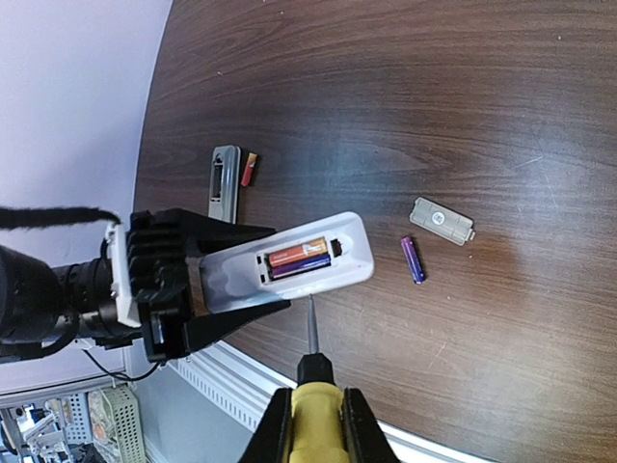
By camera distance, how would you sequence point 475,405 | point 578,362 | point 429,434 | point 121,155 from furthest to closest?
point 121,155 → point 429,434 → point 475,405 → point 578,362

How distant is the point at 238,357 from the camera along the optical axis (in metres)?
0.443

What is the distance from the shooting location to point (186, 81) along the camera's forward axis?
533 mm

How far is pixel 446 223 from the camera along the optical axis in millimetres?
274

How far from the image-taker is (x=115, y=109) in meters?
0.607

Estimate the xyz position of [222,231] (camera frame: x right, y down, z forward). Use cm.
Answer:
(-6.4, 0.2, 22.4)

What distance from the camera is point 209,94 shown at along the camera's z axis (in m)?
0.485

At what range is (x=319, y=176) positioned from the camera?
358 millimetres

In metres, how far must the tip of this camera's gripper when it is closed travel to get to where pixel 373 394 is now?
0.263

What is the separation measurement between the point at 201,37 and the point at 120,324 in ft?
1.772

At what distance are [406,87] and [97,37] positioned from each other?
69.3 centimetres

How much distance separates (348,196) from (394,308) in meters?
0.123

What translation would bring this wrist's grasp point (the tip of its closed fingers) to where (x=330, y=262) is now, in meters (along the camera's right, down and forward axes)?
(0.010, -0.032, 0.129)

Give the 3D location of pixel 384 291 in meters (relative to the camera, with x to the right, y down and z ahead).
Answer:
(0.070, 0.061, 0.312)

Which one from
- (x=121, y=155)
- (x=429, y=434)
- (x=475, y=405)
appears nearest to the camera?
(x=475, y=405)

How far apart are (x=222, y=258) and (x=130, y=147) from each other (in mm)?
577

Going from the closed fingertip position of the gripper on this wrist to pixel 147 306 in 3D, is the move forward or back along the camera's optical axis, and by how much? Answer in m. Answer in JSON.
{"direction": "forward", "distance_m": 0.088}

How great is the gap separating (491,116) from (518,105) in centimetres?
2.8

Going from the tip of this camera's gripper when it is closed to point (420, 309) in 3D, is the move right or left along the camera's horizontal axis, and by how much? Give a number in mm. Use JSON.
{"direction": "right", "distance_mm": 99}

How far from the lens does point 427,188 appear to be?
28.7 cm

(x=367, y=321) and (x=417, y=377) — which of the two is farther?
(x=367, y=321)

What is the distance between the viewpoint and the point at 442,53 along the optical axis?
271 millimetres

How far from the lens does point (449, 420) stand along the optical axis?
0.266m

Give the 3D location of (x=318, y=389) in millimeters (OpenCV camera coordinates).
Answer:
(2, 48, 90)

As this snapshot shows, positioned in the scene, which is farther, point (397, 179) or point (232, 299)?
point (397, 179)

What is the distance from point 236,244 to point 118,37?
2.263ft

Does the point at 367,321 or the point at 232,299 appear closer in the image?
the point at 232,299
